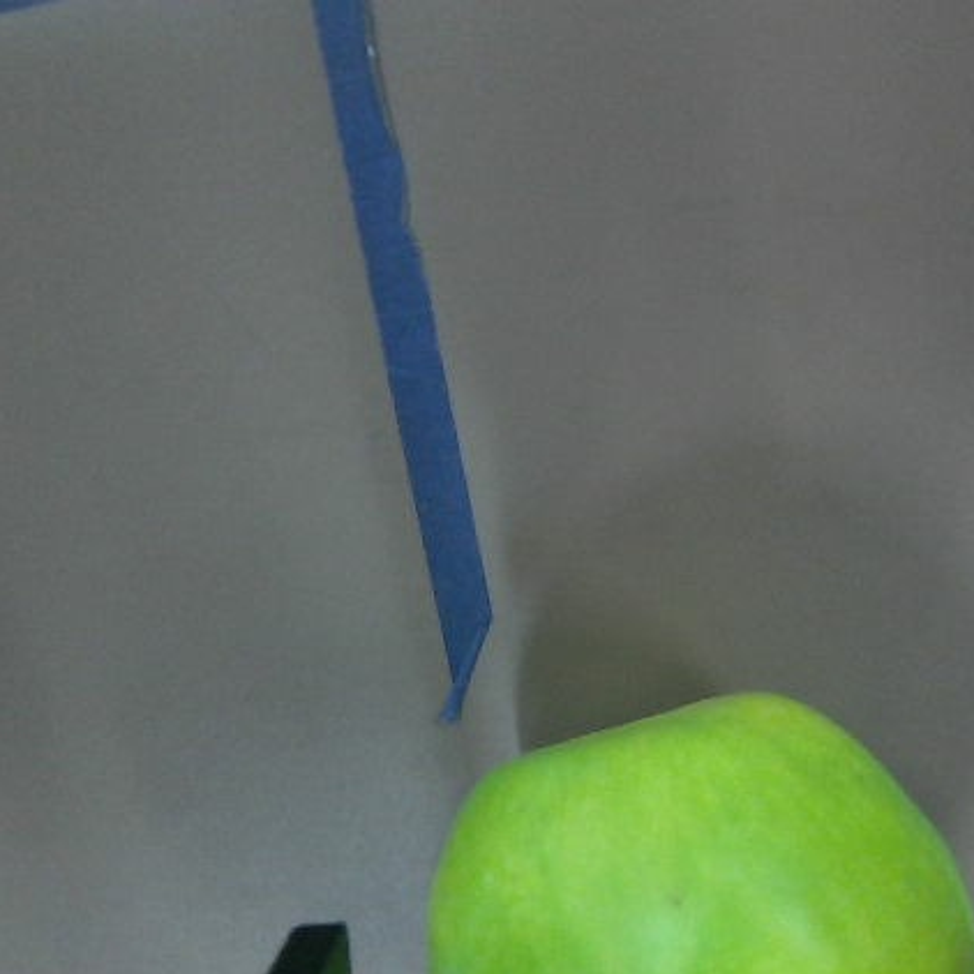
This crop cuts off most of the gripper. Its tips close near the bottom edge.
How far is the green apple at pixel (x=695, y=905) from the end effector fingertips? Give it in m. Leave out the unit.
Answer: 0.019
